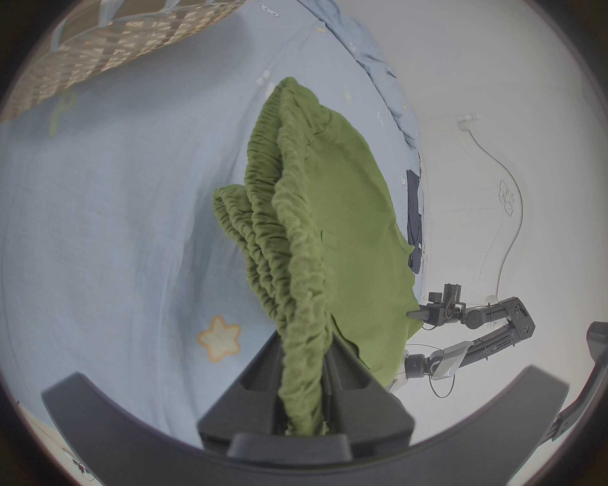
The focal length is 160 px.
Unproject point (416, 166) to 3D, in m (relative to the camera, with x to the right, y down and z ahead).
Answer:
(0.697, -0.475, 0.834)

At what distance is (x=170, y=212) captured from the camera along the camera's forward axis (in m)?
0.086

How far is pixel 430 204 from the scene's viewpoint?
89.0cm

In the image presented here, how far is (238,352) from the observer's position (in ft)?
0.377

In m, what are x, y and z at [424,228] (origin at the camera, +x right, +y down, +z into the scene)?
(0.734, -0.086, 0.859)

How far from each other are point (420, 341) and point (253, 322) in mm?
1059

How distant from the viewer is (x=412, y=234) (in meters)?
0.559

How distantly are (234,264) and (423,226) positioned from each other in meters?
1.037

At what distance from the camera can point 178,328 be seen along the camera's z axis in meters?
0.086

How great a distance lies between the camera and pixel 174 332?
3.29 inches

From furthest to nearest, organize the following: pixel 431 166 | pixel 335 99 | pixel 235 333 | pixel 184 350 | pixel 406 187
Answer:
pixel 431 166 > pixel 406 187 > pixel 335 99 > pixel 235 333 > pixel 184 350

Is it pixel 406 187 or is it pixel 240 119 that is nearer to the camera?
pixel 240 119

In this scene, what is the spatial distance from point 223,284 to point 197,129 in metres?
0.118

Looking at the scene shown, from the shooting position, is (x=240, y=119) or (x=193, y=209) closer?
(x=193, y=209)

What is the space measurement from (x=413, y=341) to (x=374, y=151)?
3.310ft

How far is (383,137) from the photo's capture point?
400 mm

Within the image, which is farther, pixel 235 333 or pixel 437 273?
pixel 437 273

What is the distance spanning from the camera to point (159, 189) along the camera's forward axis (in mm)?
81

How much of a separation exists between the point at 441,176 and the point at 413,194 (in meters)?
0.564

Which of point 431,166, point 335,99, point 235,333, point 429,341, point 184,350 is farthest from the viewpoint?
point 431,166

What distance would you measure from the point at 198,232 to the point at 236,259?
3.4 centimetres

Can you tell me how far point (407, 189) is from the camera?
554 mm

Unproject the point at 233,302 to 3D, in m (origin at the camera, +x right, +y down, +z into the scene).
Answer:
(-0.054, 0.046, 0.116)
